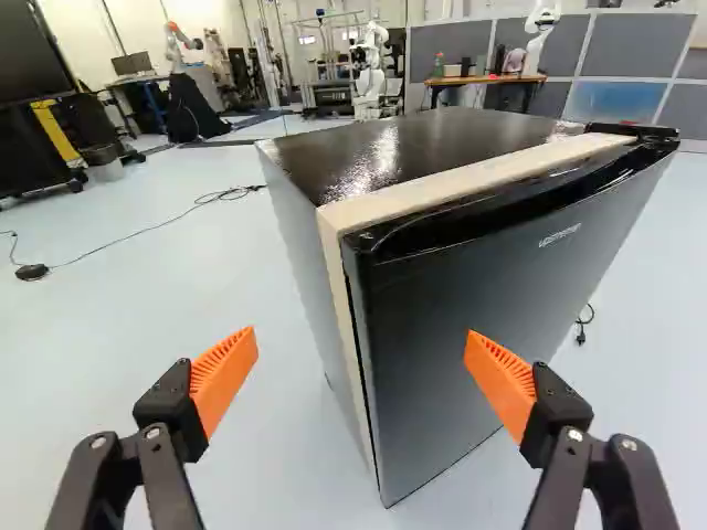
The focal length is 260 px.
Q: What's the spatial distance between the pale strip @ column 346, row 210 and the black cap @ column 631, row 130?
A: Approx. 43.2 cm.
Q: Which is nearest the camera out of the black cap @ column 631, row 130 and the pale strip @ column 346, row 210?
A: The pale strip.
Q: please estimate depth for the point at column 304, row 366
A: Approx. 102.3 cm.
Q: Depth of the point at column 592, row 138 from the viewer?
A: Approx. 34.9 cm.
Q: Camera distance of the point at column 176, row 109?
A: Approx. 441.0 cm.
